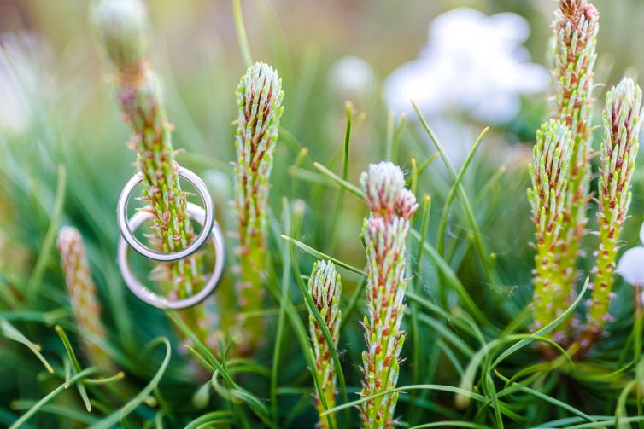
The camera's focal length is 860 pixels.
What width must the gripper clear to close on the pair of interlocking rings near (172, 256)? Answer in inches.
roughly 0.8 inches
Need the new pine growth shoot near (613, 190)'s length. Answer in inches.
roughly 1.9 inches
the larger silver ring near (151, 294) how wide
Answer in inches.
roughly 0.9 inches
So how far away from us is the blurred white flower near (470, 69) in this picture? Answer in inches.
roughly 11.8 inches
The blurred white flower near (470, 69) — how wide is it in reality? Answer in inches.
roughly 2.0 inches
